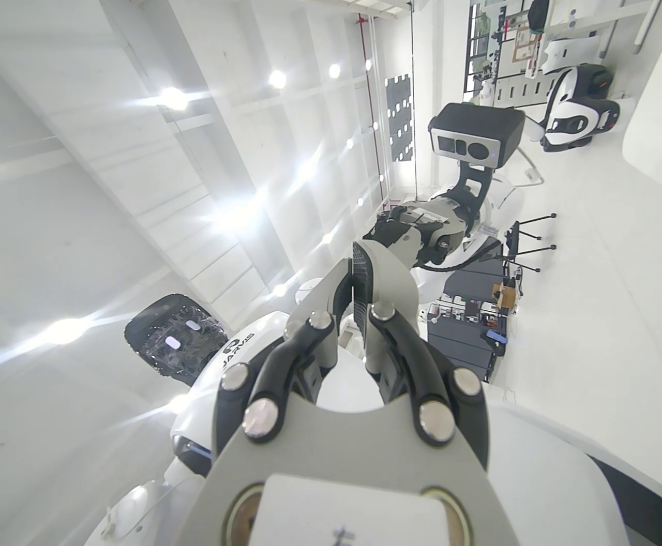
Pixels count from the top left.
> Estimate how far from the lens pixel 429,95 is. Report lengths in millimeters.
6146 mm
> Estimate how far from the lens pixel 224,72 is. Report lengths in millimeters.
3823 mm
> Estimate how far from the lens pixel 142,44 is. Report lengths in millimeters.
3138 mm
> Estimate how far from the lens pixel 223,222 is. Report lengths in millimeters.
4291 mm
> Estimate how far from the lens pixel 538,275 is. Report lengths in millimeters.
3121 mm
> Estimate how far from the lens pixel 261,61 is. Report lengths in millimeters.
4227 mm
